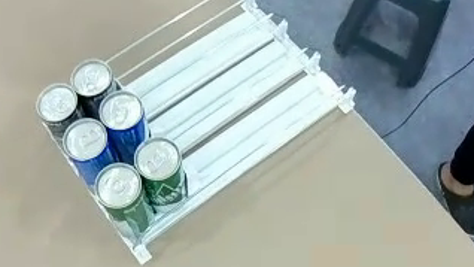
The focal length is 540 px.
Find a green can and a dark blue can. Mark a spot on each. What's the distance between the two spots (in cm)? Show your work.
Green can: at (158, 163), depth: about 58.8 cm
Dark blue can: at (88, 152), depth: about 58.9 cm
Offset across the image: about 8.1 cm
Depth offset = 58.9 - 58.8 = 0.1 cm
Total distance = sqrt(offset across the image^2 + depth offset^2) = sqrt(8.1^2 + 0.1^2) = 8.1 cm
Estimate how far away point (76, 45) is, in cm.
81.1
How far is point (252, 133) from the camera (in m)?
0.754
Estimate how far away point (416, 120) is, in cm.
180.1
